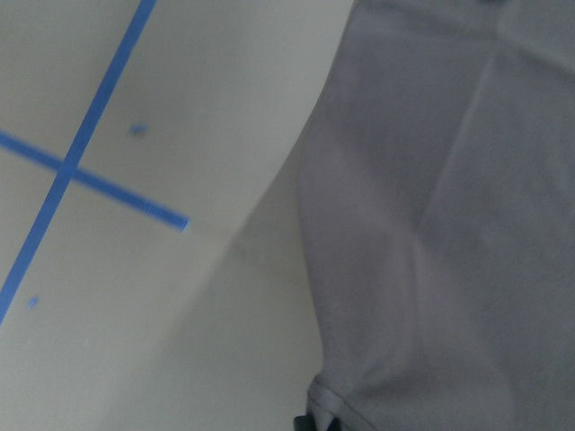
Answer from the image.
1. Length of the straight line joining the spot at x=301, y=235 and the spot at x=111, y=126?
A) 6 inches
B) 10 inches
C) 4 inches
A) 6 inches
2. Length of the straight line joining the spot at x=126, y=174 and the spot at x=335, y=377?
A) 8 inches
B) 18 inches
C) 12 inches
D) 5 inches
A) 8 inches
3. Length of the straight line joining the spot at x=36, y=198 and the spot at x=536, y=74?
A) 25 inches
B) 15 inches
B) 15 inches
4. Is it the case that the spot at x=335, y=377 is closer to the camera than the spot at x=36, y=198?
A) No
B) Yes
B) Yes
5. Checking: how far is the spot at x=536, y=74 from my camera right now?
A) 19 inches
B) 12 inches
B) 12 inches
6. Find the depth of the spot at x=223, y=241.
A) 12 inches
B) 21 inches
A) 12 inches
